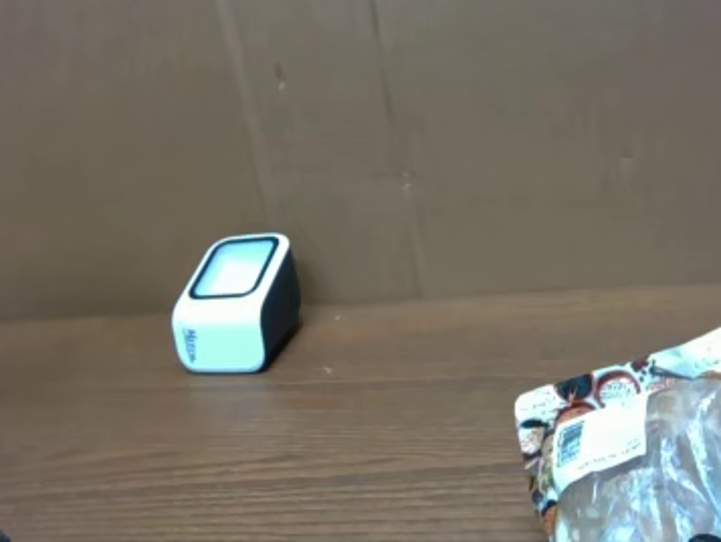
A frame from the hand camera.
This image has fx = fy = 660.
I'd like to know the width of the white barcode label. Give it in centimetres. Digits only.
4.2
